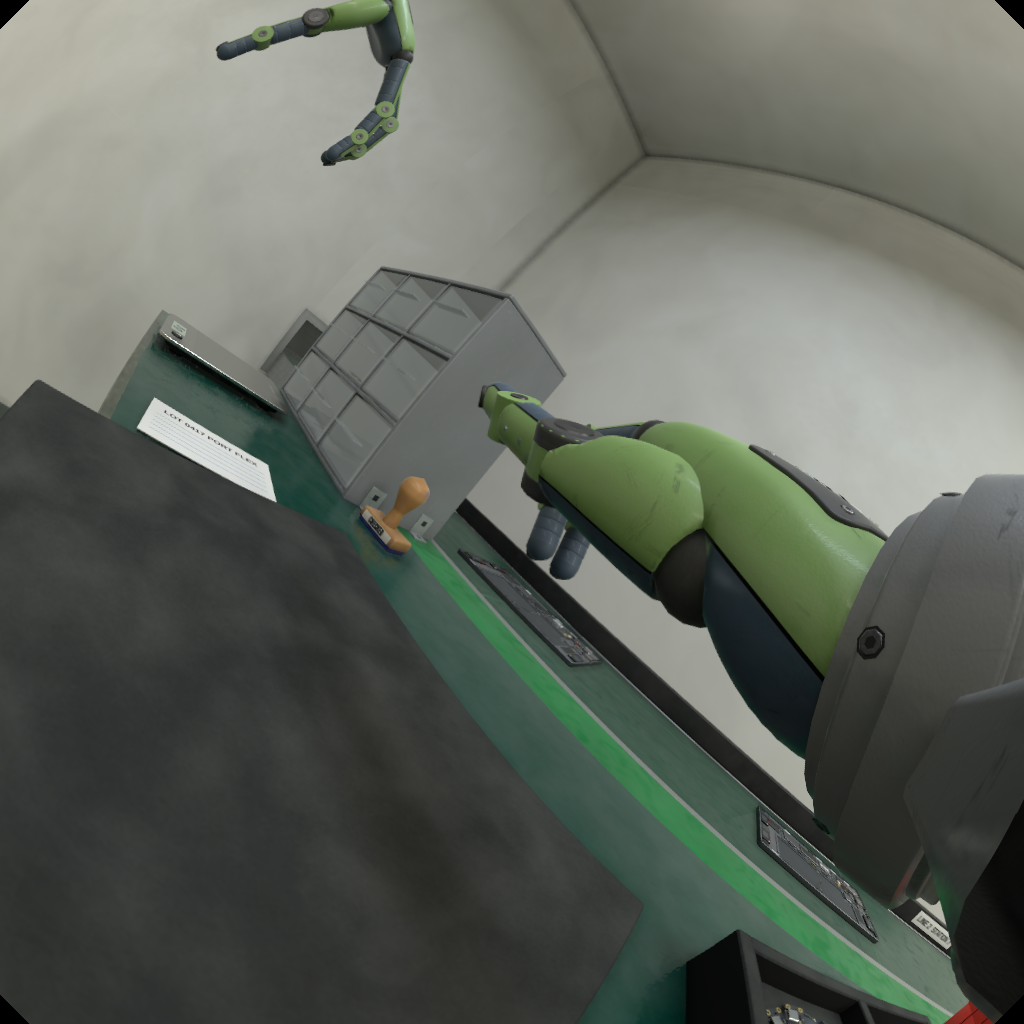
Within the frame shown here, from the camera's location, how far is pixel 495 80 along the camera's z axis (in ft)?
3.324

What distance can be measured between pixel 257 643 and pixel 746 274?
1526 millimetres

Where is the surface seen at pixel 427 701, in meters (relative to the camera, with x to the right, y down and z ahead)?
(-0.045, 0.102, 0.210)

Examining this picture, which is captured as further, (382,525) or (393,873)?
(382,525)

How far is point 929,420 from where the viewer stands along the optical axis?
2.236 feet

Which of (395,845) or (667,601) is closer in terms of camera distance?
(667,601)

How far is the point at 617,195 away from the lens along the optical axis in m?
1.551

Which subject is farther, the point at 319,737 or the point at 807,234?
the point at 807,234

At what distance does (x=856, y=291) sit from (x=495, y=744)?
1.491m

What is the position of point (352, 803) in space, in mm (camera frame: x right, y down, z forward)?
(-54, 100, 114)

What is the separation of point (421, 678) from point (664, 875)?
0.681 ft

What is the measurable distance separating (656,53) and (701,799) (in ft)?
7.684

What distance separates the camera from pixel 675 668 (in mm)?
843

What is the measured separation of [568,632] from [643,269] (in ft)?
4.236

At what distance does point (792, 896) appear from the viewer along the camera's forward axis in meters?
0.226

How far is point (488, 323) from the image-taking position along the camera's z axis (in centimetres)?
43.9

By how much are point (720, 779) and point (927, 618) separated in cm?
65.4

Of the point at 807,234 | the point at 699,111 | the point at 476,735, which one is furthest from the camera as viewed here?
the point at 699,111

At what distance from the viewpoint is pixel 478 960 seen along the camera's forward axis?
0.254 feet

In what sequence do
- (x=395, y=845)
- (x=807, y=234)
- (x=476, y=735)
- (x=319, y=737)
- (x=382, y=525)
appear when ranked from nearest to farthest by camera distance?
(x=395, y=845), (x=319, y=737), (x=476, y=735), (x=382, y=525), (x=807, y=234)

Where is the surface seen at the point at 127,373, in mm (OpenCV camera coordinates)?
(-327, -118, 241)

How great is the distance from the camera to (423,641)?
29.6 cm

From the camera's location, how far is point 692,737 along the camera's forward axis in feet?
1.959
